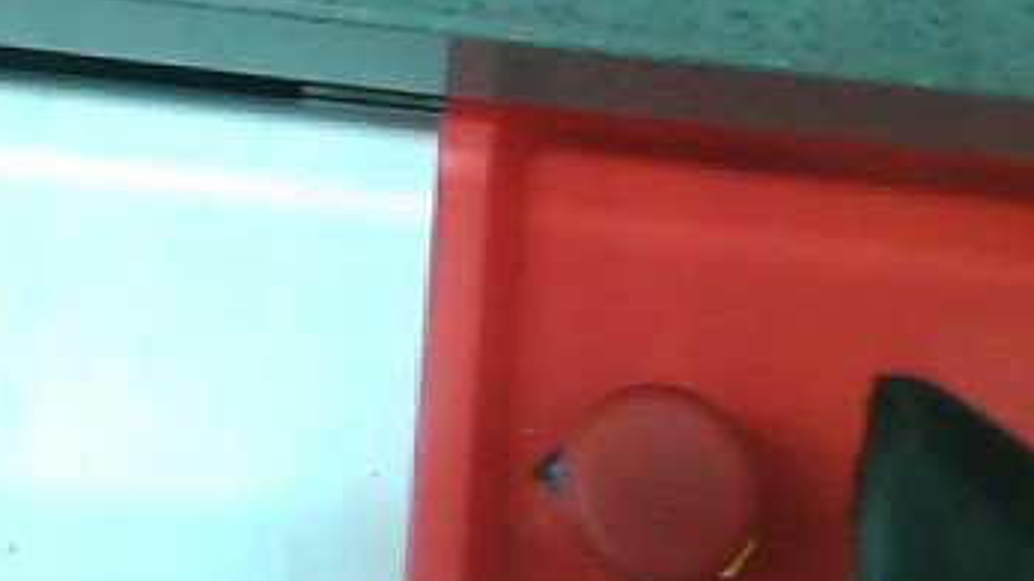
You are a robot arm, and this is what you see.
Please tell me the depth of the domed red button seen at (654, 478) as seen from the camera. 28.0 centimeters
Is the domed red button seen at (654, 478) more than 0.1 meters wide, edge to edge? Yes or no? No
